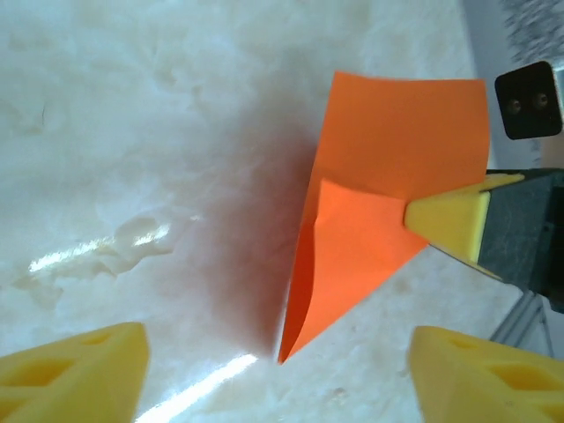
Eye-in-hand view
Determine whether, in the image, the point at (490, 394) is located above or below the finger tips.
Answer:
below
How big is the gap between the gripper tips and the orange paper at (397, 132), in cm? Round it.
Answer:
14 centimeters
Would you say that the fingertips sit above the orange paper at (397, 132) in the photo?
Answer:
no
